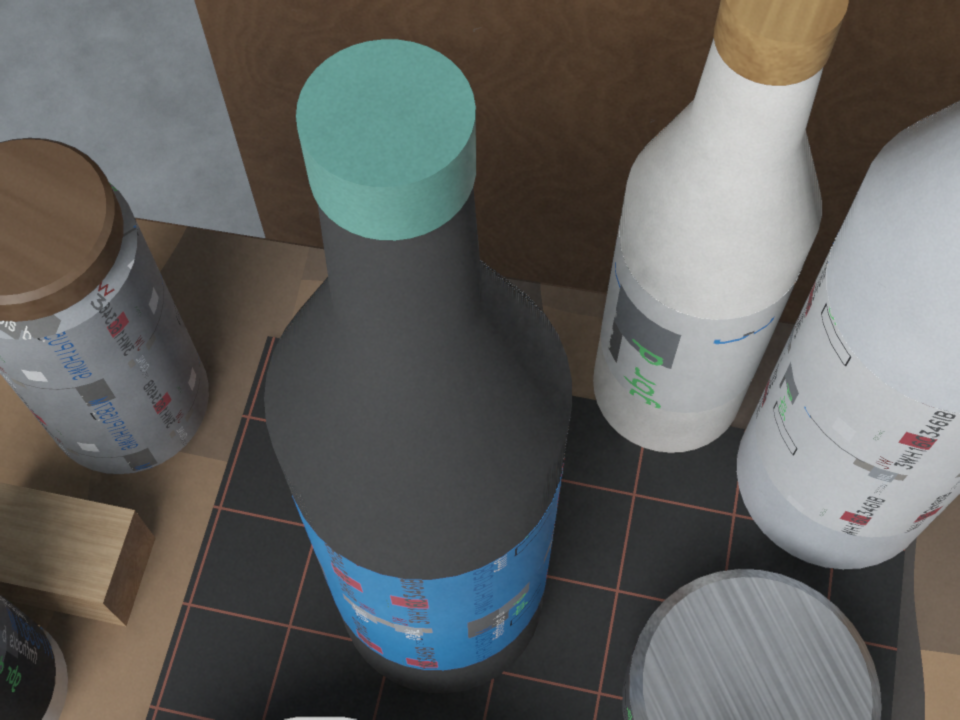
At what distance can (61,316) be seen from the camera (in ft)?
1.31

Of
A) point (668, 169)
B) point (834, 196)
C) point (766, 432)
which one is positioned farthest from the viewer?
point (834, 196)

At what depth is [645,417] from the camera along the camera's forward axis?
0.49m

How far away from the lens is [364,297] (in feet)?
0.82

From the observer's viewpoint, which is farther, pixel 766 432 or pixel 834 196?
pixel 834 196

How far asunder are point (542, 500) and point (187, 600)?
0.21 meters

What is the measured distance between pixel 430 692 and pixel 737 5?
272 mm

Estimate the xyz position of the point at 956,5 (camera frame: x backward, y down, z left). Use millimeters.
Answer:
(-802, -217, -291)

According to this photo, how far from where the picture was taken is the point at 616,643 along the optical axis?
1.585ft

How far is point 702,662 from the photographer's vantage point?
44.5cm

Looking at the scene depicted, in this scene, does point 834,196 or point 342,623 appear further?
point 834,196

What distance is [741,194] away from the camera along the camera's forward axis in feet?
1.20

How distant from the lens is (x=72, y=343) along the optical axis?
0.41 meters

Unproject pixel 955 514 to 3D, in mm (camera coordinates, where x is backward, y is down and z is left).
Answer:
(-505, 60, -183)

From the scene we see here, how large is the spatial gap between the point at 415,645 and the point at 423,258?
0.20 meters

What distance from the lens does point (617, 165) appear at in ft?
3.35

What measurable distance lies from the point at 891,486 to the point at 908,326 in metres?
0.09

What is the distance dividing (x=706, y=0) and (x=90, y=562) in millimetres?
557

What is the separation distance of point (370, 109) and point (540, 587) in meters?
0.24

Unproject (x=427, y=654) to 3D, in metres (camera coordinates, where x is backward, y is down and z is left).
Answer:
(-0.418, 0.094, 0.017)

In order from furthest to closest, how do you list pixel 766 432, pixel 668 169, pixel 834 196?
pixel 834 196 > pixel 766 432 > pixel 668 169

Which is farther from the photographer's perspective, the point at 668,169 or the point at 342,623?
the point at 342,623

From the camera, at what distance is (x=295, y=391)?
0.30 meters
